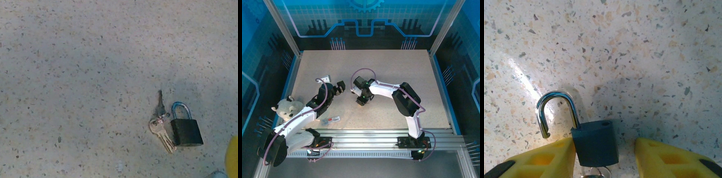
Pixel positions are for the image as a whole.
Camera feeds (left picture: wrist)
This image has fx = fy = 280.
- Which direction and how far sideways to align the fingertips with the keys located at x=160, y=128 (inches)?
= 3 to the right
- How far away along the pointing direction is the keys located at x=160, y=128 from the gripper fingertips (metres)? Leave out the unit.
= 0.17
